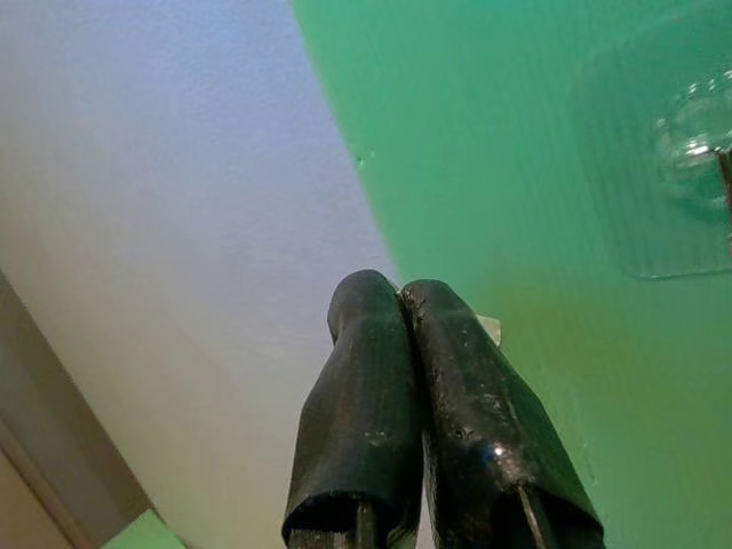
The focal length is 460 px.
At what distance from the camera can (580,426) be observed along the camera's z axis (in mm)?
157

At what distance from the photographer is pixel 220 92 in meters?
0.22

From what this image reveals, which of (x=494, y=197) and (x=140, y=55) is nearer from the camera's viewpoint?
(x=494, y=197)

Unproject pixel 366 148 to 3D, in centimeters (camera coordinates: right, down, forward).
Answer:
(0.0, -4.4, 17.0)

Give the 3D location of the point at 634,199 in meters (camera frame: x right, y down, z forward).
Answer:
(0.069, -0.018, 0.120)

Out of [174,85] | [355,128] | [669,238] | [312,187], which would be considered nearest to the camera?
[669,238]

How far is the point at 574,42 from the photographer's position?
11.3 centimetres

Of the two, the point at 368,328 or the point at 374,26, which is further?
the point at 374,26

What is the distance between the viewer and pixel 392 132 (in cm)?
15.9

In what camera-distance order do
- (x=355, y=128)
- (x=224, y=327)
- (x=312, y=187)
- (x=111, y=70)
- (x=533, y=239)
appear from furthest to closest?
(x=224, y=327)
(x=111, y=70)
(x=312, y=187)
(x=355, y=128)
(x=533, y=239)

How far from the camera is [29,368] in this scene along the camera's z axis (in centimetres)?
82.3

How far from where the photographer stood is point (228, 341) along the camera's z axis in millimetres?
330

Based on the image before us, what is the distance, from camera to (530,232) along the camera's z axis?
0.14 meters

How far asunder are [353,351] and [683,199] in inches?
3.77

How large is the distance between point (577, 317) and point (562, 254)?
0.02m

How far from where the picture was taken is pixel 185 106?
9.45 inches

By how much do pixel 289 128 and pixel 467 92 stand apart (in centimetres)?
8.6

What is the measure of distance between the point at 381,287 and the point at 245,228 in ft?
0.58

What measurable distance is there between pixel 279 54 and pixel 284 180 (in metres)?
0.05

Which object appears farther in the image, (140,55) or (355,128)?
(140,55)

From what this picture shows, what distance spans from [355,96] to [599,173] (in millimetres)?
85

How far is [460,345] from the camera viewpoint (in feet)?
0.22

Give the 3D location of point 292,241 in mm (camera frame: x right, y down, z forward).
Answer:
(-36, -13, 229)
